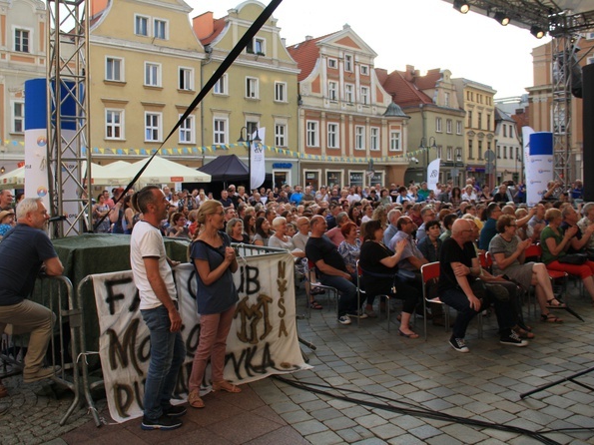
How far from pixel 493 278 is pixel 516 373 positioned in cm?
184

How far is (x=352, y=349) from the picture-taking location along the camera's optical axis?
21.3 ft

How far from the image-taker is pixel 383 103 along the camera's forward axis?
4640 cm

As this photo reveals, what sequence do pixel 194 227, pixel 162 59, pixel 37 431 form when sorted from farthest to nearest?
pixel 162 59
pixel 194 227
pixel 37 431

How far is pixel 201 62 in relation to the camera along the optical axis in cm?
3372

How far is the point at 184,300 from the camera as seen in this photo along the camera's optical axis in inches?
201

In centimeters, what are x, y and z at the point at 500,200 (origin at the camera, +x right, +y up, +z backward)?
(665, 73, -1811)

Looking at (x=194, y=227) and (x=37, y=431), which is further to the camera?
(x=194, y=227)

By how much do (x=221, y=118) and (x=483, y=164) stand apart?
3665cm

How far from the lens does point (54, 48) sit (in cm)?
780

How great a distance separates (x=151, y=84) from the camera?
1237 inches

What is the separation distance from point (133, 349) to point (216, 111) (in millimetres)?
30647

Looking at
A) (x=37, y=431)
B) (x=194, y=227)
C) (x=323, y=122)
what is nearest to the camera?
(x=37, y=431)

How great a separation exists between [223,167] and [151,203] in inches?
736

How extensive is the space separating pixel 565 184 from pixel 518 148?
5777cm

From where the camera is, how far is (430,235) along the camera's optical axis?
329 inches

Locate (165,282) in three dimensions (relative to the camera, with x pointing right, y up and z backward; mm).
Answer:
(-1061, -486, -4399)

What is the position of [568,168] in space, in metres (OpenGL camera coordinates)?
(8.68, 1.74, -17.77)

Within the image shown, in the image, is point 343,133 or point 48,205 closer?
point 48,205

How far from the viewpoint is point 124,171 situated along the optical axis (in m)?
17.6

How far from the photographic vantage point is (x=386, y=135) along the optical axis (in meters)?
46.4

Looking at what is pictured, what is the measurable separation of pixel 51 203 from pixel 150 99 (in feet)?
81.6

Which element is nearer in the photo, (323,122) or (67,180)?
(67,180)
